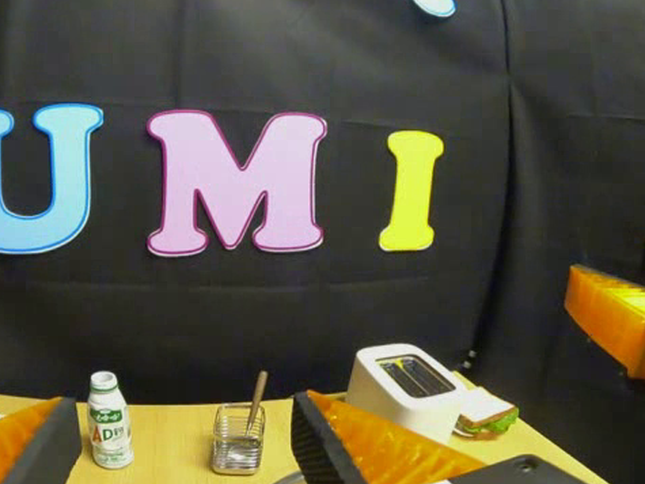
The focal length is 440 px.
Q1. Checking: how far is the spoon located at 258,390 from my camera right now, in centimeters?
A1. 69.0 cm

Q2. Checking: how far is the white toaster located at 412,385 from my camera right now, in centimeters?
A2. 63.5 cm

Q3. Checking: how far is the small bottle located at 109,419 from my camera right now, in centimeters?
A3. 52.5 cm

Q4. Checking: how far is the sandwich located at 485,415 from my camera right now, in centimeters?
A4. 67.0 cm

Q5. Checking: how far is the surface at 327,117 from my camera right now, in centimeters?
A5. 89.5 cm

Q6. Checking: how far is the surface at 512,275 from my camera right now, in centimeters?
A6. 106.1 cm

